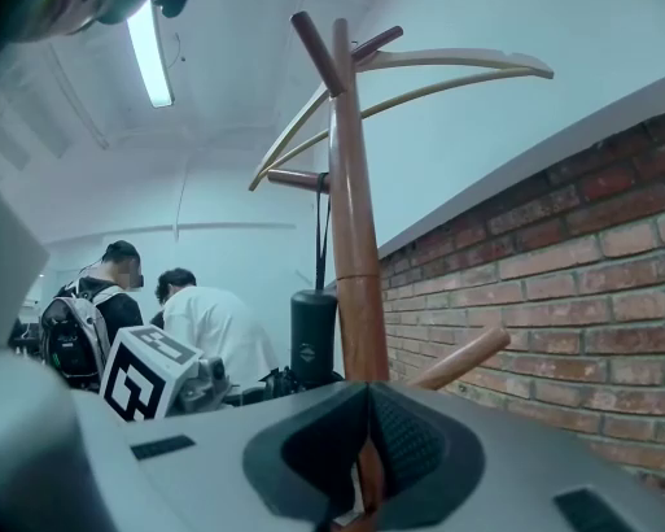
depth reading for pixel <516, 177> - 27.5 centimetres
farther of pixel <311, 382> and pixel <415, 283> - Pixel <415, 283>
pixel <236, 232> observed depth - 195.5 centimetres
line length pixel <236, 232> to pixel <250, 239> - 16.5 centimetres
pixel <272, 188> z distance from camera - 214.7 centimetres
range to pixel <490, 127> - 26.5 centimetres
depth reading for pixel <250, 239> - 197.5 centimetres
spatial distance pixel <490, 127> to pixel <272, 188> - 219.4 centimetres
